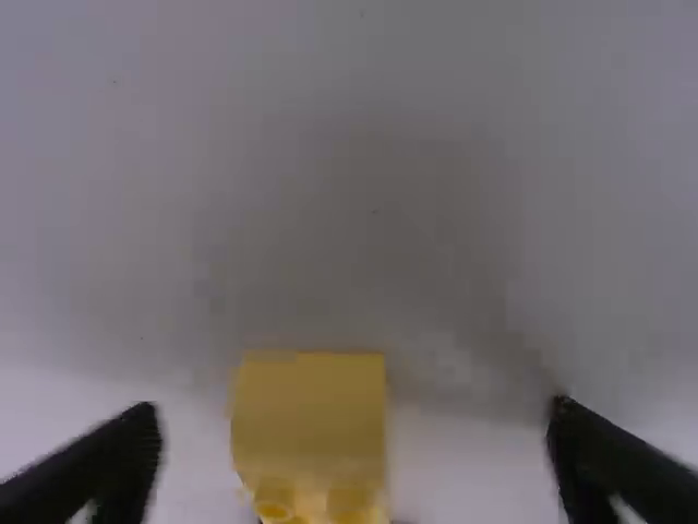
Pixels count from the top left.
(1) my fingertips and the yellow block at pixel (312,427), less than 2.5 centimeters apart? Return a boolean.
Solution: True
